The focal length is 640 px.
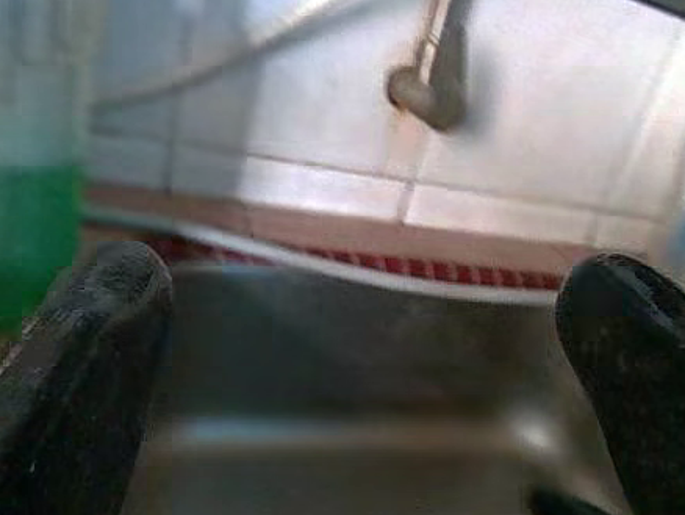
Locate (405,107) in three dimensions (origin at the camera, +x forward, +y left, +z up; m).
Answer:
(0.457, -0.046, 0.110)

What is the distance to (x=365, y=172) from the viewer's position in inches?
19.56

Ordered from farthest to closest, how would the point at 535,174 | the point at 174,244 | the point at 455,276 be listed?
the point at 535,174 > the point at 455,276 > the point at 174,244

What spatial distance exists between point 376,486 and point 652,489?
41.7 centimetres

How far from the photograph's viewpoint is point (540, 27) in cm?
47.9

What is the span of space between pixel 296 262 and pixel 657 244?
0.318 metres

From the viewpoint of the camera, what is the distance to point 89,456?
0.070m

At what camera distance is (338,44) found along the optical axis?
44.4 cm

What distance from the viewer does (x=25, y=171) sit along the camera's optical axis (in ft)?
0.806

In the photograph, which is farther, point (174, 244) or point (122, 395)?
point (174, 244)

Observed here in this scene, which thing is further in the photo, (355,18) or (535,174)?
(535,174)

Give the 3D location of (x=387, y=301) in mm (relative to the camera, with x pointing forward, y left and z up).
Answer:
(446, -31, -31)

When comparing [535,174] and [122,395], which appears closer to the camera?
[122,395]

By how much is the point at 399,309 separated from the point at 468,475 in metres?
0.154

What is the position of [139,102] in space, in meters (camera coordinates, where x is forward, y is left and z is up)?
(0.425, 0.140, 0.106)

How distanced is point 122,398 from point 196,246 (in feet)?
1.082

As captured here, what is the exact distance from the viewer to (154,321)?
9.0cm

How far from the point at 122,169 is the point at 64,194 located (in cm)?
18.7

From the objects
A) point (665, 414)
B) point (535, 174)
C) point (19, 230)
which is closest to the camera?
point (665, 414)

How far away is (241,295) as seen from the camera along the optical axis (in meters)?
0.413

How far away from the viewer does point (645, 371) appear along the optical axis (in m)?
0.082

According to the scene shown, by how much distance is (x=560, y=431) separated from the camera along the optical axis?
0.516 m

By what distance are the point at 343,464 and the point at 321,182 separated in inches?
8.47
